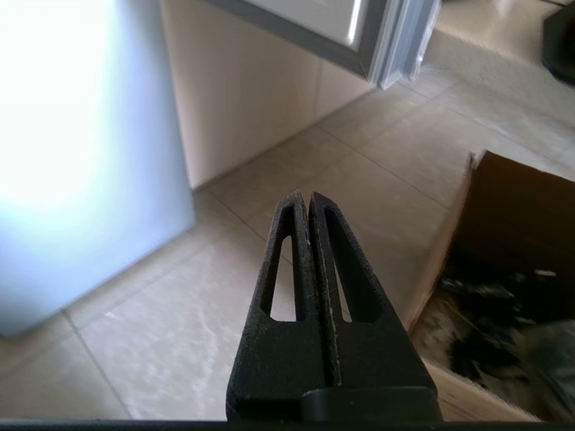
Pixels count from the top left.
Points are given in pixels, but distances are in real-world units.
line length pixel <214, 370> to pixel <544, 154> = 1684 mm
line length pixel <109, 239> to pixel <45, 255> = 163 mm
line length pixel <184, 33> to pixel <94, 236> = 575 mm
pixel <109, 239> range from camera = 1056 mm
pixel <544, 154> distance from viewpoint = 1762 mm
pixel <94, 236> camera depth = 1013 mm
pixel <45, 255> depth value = 937 mm
